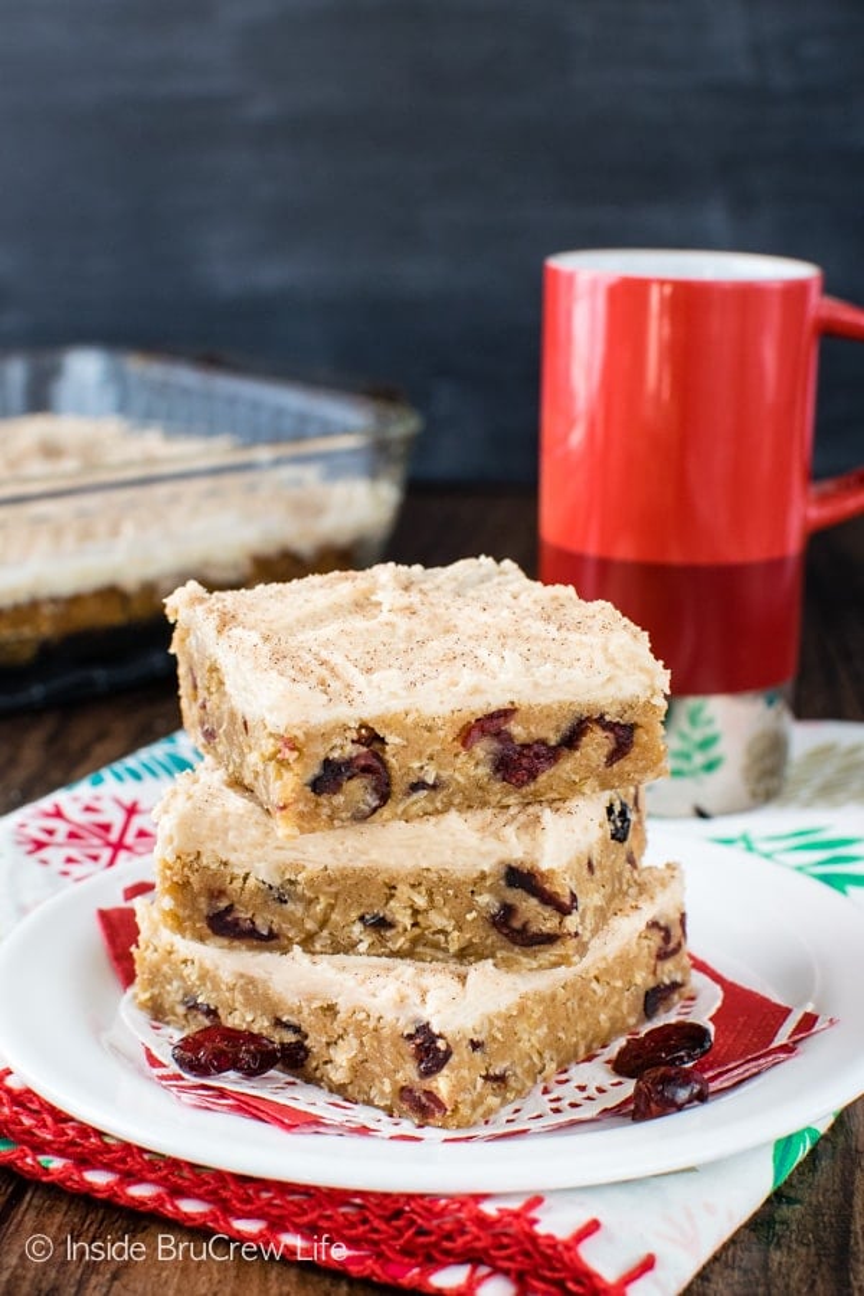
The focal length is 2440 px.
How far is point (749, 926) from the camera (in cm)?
41.3
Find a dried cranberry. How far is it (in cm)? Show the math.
Position in the image: (225, 1053)
Endpoints: (172, 1051), (278, 1053)
Apparent size = √((278 − 172)² + (1053 − 1051)²) = 106 px
True size ≈ 1.6 cm
Depth = focal length × true size ÷ apparent size = 2440 × 1.6 ÷ 106 = 36.8 cm
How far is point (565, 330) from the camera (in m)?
0.486
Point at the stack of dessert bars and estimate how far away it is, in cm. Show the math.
Position in the image: (412, 831)
Endpoints: (352, 572), (477, 1121)
Apparent size = √((477 − 352)² + (1121 − 572)²) = 563 px
True size ≈ 8.7 cm
Depth = focal length × true size ÷ apparent size = 2440 × 8.7 ÷ 563 = 37.7 cm
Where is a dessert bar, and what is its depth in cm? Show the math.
Position in the image: (425, 1008)
Endpoints: (149, 1013), (680, 991)
Apparent size = √((680 − 149)² + (1013 − 991)²) = 531 px
True size ≈ 8.1 cm
Depth = focal length × true size ÷ apparent size = 2440 × 8.1 ÷ 531 = 37.2 cm
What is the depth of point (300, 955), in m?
0.377
